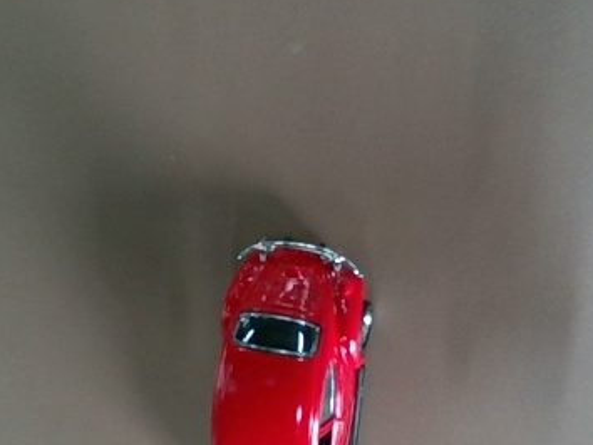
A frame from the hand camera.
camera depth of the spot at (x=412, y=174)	0.197 metres
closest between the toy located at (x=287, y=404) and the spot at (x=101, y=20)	the toy located at (x=287, y=404)
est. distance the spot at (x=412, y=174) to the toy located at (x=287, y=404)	0.078 metres
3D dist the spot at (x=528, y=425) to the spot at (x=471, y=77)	0.110 metres
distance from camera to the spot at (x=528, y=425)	0.201 metres
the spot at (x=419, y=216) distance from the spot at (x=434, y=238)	0.008 metres
